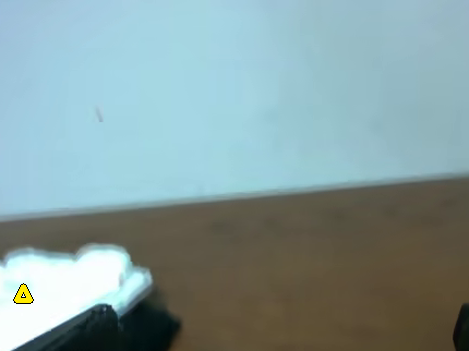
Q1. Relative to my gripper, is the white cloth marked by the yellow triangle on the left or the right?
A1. left

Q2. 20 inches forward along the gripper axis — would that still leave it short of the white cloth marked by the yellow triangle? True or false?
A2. false

